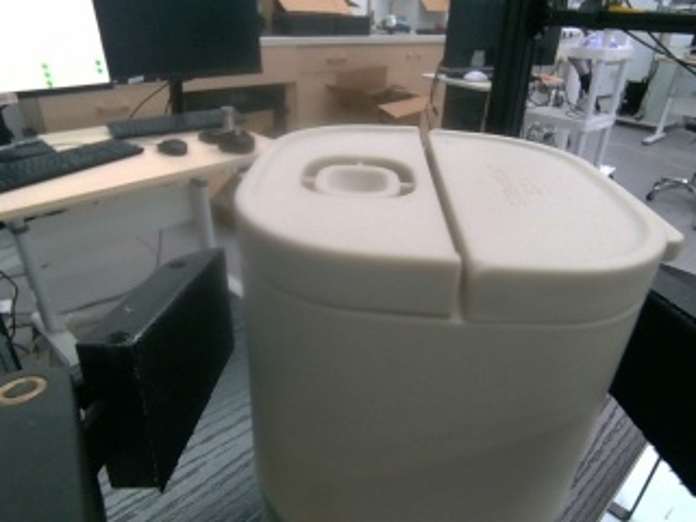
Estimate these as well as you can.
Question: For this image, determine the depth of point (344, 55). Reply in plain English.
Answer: The camera is 2.76 m from point (344, 55).

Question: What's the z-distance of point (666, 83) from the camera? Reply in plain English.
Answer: Its depth is about 4.47 m.

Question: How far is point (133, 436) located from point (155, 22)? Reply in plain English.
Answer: It comes to 1.56 m.

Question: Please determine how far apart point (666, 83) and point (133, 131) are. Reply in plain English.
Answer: Roughly 4.97 m in a straight line.

